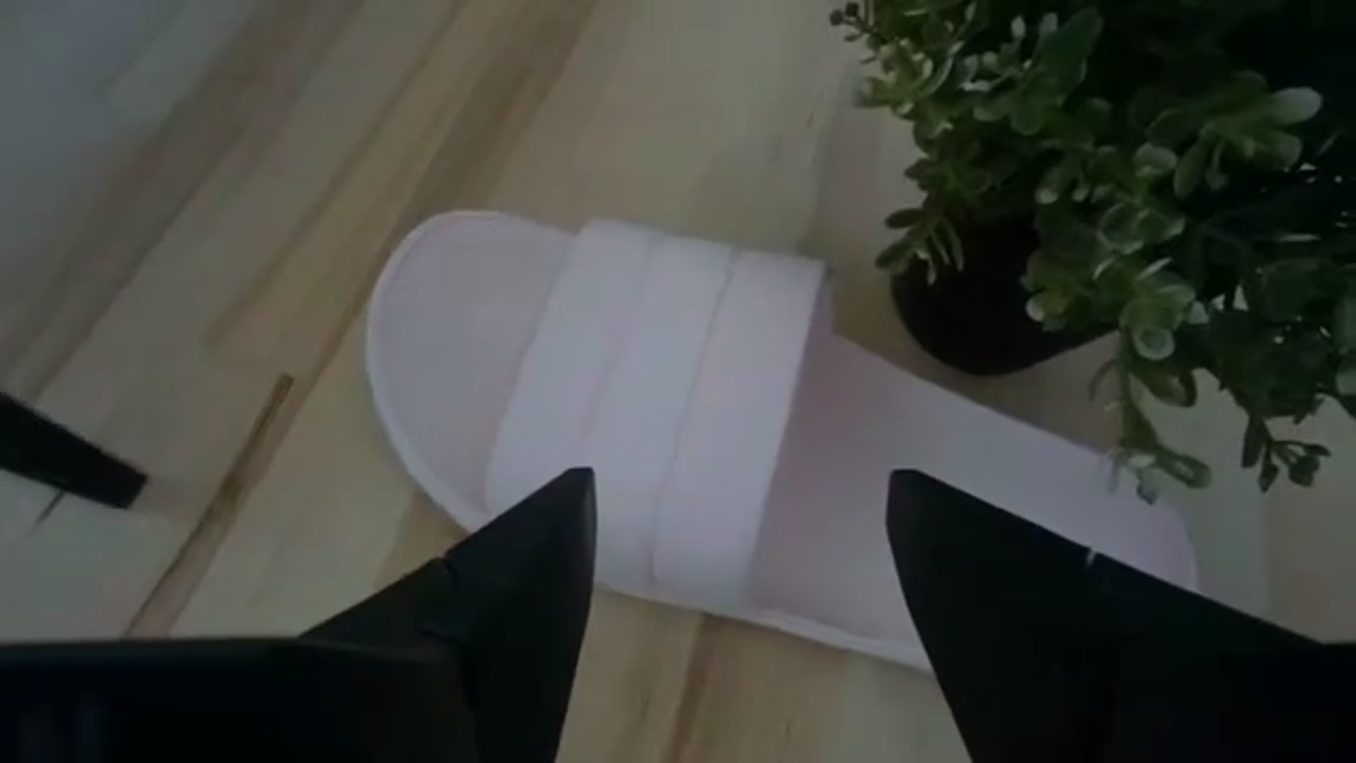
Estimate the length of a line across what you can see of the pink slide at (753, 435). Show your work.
Physical size ~ 25.1 cm
Opposite edges: (368, 340), (1187, 543)
Size in pixels = sqrt((1187 - 368)**2 + (543 - 340)**2) = 844 px
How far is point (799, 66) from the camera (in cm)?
29.5
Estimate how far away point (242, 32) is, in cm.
26.0
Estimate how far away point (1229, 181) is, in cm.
10.7
